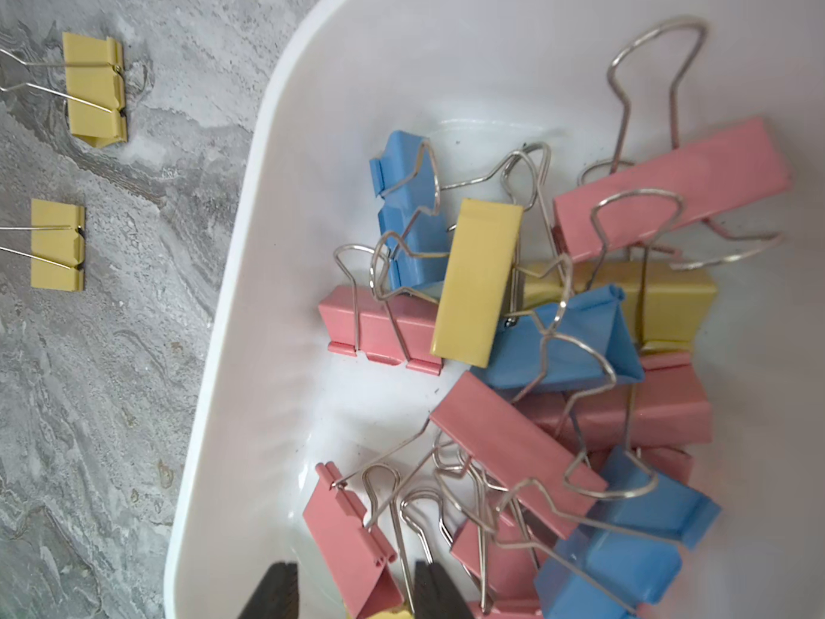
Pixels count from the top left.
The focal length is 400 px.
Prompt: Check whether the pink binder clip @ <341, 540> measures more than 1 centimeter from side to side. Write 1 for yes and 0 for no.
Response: 1

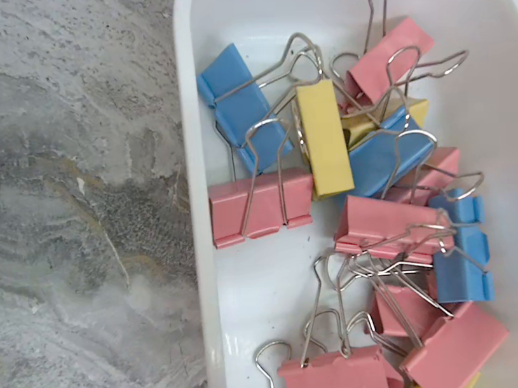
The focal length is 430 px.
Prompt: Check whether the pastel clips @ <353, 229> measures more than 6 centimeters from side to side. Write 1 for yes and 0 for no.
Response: 0

